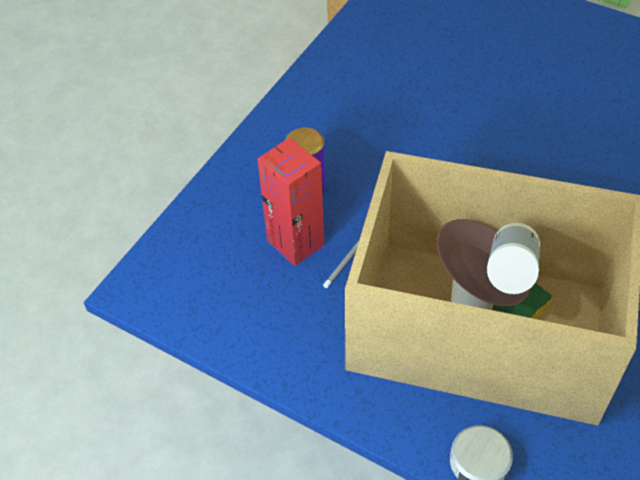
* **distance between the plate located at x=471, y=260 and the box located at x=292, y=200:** 0.29 metres
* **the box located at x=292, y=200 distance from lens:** 1.37 metres
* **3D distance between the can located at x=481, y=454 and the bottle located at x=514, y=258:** 0.28 metres
